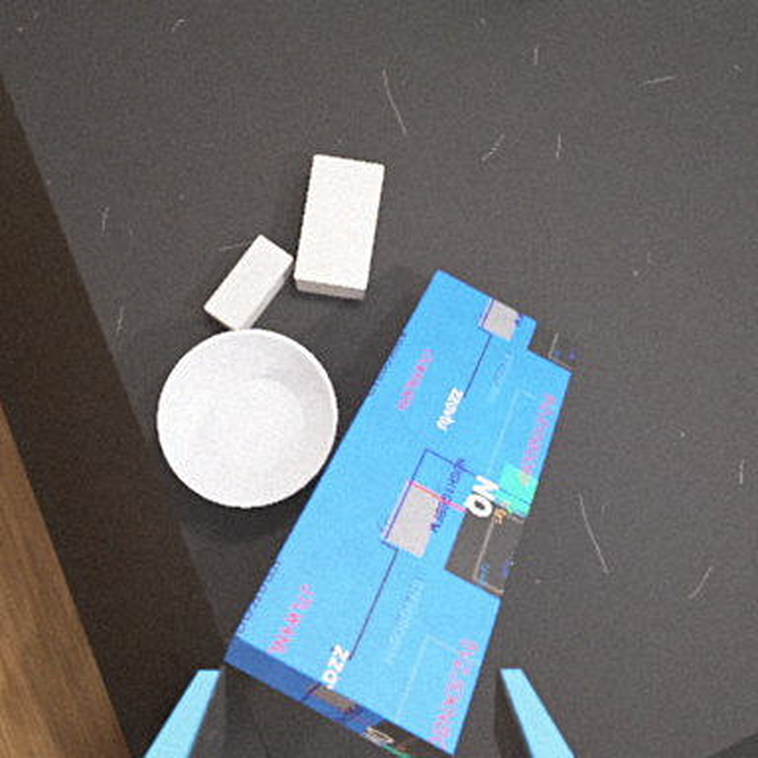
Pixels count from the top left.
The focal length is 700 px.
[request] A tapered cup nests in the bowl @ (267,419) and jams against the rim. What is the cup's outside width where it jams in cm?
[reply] 10.1cm
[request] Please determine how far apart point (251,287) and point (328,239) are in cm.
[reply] 6.0cm
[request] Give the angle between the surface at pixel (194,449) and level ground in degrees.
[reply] 67°
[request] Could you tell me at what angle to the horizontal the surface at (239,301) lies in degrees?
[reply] 0°
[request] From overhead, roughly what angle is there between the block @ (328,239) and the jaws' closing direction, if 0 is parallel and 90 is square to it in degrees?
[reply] 82°
